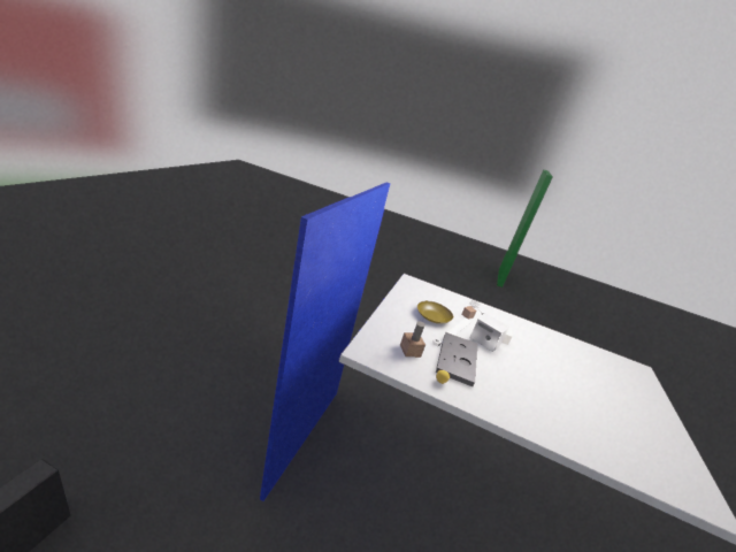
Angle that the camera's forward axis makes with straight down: 63 degrees
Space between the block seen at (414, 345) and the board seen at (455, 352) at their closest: 54 mm
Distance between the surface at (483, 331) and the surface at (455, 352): 163 mm
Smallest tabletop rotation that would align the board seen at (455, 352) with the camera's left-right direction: 72 degrees
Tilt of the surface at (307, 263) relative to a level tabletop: 90 degrees
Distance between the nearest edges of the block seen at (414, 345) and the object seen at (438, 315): 148 mm
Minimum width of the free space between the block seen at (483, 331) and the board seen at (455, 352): 35 mm
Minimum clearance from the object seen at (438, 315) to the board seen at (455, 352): 40 mm
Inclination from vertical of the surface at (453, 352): 88 degrees
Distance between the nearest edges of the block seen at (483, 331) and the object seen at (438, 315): 81 mm
